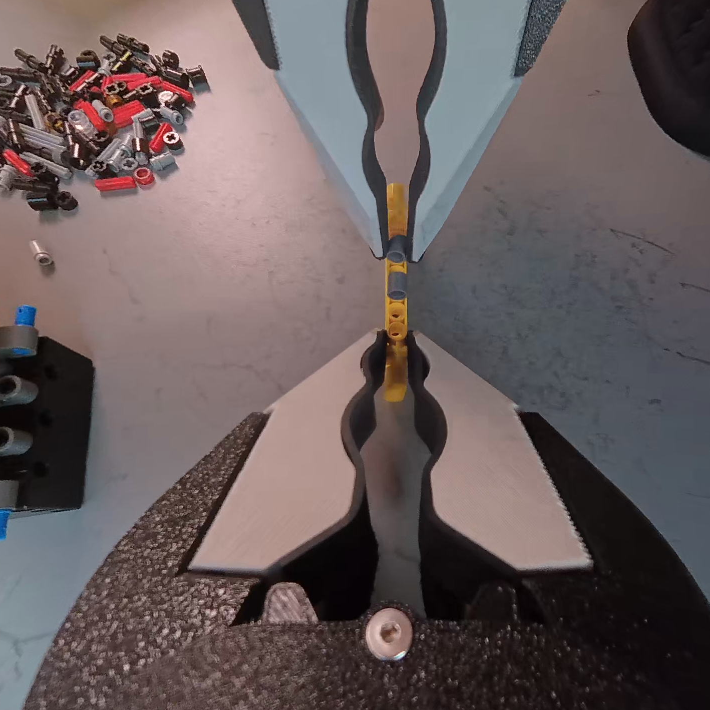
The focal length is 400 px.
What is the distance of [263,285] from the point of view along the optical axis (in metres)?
0.184

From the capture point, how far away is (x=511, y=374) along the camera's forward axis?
0.163 meters

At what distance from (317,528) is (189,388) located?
0.379 feet

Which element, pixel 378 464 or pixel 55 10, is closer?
pixel 378 464

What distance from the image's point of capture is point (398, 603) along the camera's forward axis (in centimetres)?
13.4

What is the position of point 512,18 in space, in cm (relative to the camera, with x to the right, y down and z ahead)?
(3.8, -7.8, 9.6)

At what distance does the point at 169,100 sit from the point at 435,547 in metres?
0.239

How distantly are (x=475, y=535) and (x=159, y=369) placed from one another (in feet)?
0.478

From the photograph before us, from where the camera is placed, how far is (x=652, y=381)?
159mm

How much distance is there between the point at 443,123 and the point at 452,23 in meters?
0.021

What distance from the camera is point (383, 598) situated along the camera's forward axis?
0.135 metres

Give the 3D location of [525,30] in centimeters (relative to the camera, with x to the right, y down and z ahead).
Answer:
(4.1, -7.6, 9.7)

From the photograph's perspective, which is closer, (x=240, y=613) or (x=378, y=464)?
(x=240, y=613)

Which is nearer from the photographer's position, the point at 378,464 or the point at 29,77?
the point at 378,464

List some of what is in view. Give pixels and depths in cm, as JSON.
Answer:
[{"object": "thin yellow beam", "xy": [396, 314], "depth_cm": 15.0}, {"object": "grey table", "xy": [232, 314], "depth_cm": 17.9}]

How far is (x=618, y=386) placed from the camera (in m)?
0.159

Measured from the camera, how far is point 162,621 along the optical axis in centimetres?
5.8

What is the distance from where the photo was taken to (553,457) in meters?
0.079
